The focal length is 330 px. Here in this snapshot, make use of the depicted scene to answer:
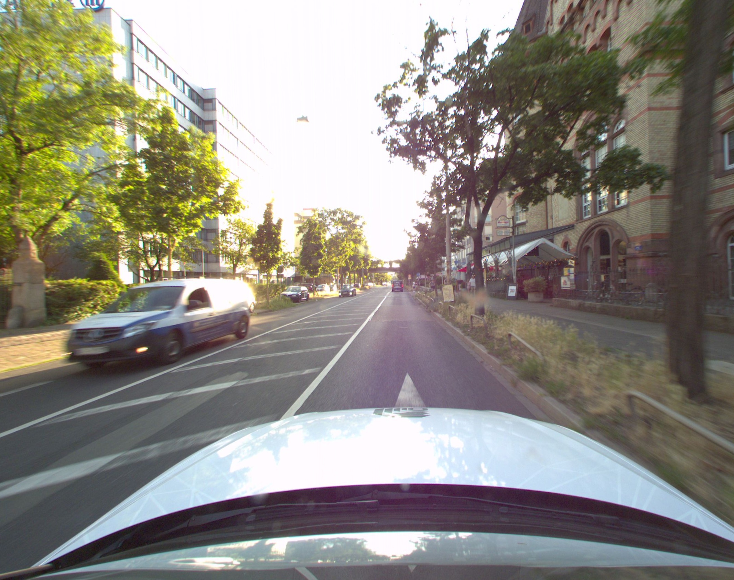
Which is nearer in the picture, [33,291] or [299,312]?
[33,291]

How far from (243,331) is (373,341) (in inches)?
168

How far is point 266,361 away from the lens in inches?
269

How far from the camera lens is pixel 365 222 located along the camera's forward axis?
52918 millimetres

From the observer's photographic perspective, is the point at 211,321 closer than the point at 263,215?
Yes

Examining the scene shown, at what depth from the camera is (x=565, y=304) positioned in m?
12.7

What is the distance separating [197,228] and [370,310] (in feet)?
29.8

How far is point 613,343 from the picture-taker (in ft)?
19.6

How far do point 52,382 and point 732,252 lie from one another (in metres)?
20.7

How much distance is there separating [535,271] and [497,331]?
22136 mm

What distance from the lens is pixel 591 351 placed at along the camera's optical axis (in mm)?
4754

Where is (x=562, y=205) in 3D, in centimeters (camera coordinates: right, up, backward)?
(1257, 537, -2024)

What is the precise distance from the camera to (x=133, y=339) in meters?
6.95

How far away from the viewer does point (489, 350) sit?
6.47m

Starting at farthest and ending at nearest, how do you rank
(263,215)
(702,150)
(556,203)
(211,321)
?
(263,215) > (556,203) > (211,321) > (702,150)

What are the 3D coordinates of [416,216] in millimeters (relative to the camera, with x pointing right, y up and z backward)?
(3902, 5555, -25223)

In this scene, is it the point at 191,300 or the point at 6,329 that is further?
the point at 6,329

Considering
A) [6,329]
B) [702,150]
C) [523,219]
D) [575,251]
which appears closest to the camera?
[702,150]

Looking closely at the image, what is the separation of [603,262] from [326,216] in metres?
39.8

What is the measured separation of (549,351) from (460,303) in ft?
36.2

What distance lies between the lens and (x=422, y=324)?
1232 cm

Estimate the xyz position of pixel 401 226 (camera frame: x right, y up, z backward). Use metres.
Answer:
(2.72, 4.72, -24.83)

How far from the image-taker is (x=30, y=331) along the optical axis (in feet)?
41.5
